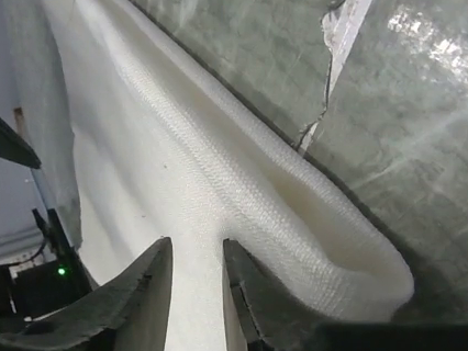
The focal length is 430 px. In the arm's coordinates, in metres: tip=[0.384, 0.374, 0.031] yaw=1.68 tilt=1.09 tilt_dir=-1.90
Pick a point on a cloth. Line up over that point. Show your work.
Cloth: at (175, 162)
Where the gripper would land: (210, 244)
Error right in the image ~ -0.025 m
Error up in the image ~ 0.022 m
Image right, in the arm's axes = (cos(yaw), sin(yaw)) = (cos(1.68), sin(1.68)) = (-0.109, 0.994)
Image up, in the arm's axes = (-sin(yaw), cos(yaw)) = (-0.994, -0.109)
Move = error right * image right + error up * image up = -0.025 * (-0.109, 0.994) + 0.022 * (-0.994, -0.109) = (-0.019, -0.027) m
Target = tip + move = (0.384, 0.374) + (-0.019, -0.027) = (0.365, 0.347) m
Distance to move = sqrt((-0.019)**2 + (-0.027)**2) = 0.033 m
Lined up already (within 0.02 m)? 0.033 >= 0.02, so no
